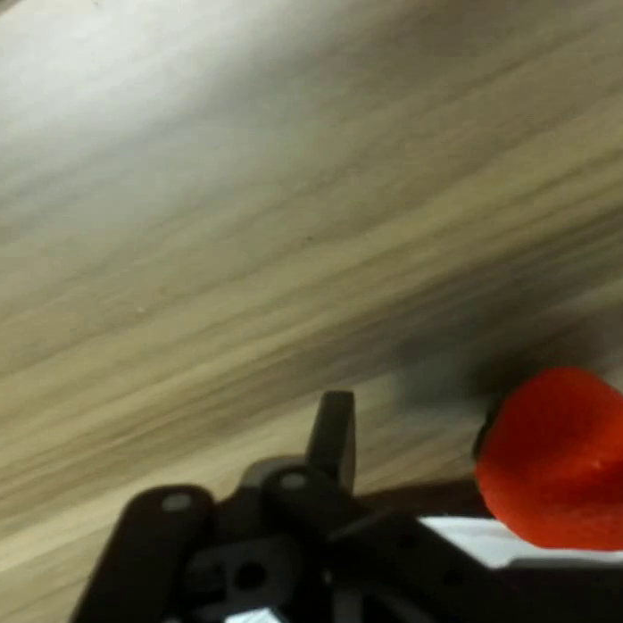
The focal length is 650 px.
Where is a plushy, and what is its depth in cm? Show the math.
Position in the image: (576, 464)
Edge pixels: (533, 375), (595, 550)
Apparent size = √((595 - 533)² + (550 - 375)²) = 186 px
True size ≈ 4.2 cm
Distance from the camera = focal length · true size / apparent size = 650 · 4.2 / 186 = 14.7 cm
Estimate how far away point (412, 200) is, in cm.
16.1
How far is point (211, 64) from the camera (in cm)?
14.9
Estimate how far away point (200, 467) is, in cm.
19.8
